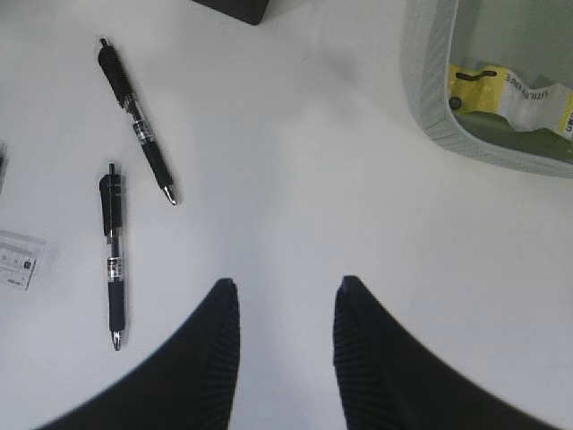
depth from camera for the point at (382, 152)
36.2 centimeters
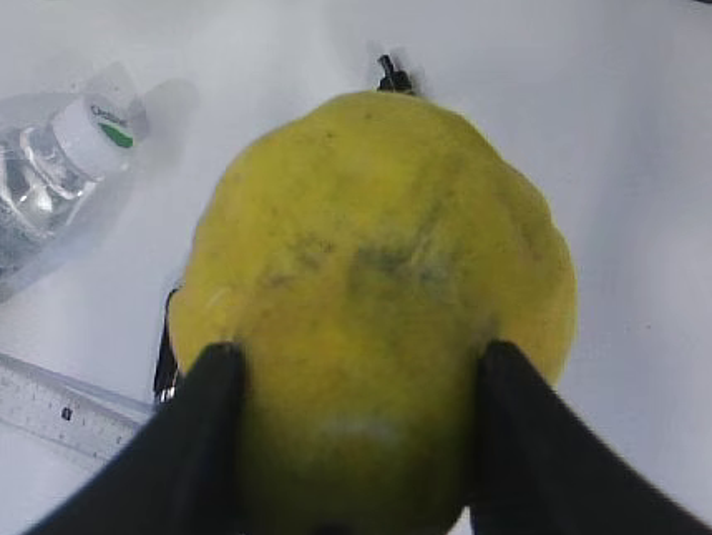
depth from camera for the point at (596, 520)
7.6 centimeters
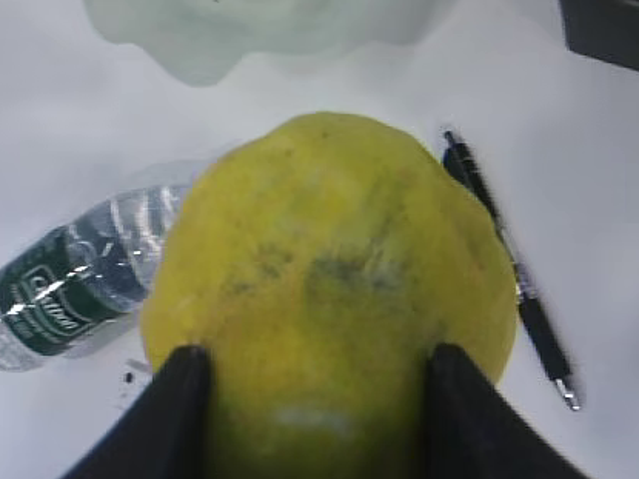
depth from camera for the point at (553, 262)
37.2 centimeters
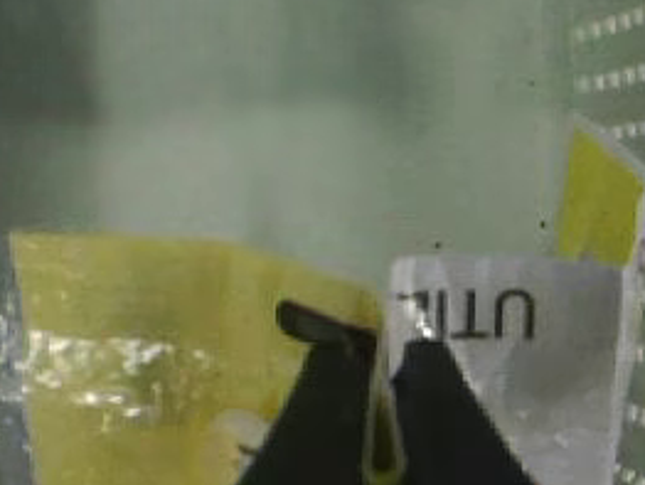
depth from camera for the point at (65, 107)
24.8 centimeters
